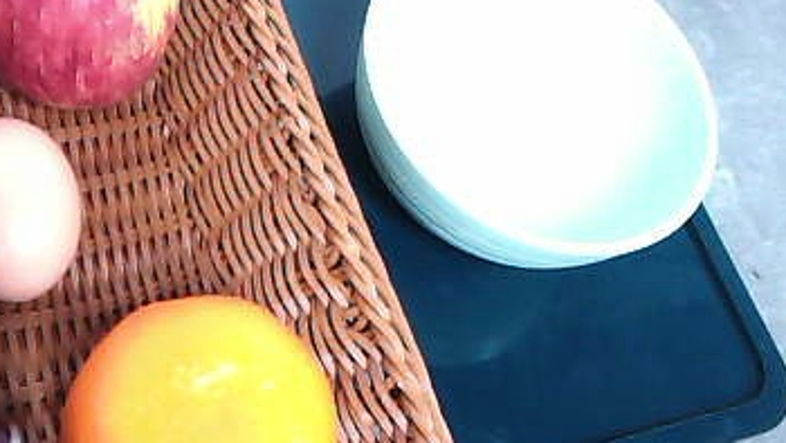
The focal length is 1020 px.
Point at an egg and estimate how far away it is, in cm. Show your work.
Pixel: (7, 194)
Edge pixels: (8, 120), (8, 300)
Span in the image = 300 - 120 = 180 px
Real span ≈ 5.7 cm
Distance = focal length * real span / span in the image = 1020 * 5.7 / 180 = 32.3 cm
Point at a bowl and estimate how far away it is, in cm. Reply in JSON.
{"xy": [537, 104], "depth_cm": 42.7}
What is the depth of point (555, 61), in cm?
42.5
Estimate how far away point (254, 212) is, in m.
0.340
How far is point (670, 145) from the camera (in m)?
0.391
